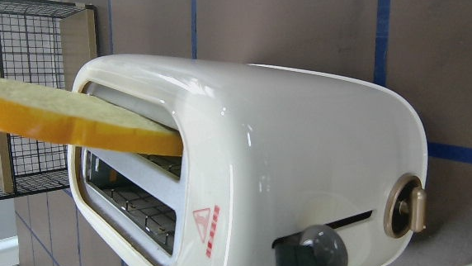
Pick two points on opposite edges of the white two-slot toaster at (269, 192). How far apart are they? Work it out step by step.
Real size ≈ 25.1 cm
Edges: (70, 176), (422, 205)
Size in pixels = √((422 − 70)² + (205 − 176)²) = 353 px
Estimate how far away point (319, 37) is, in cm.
32.0
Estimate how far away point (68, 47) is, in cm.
72.3
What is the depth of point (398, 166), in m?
0.224
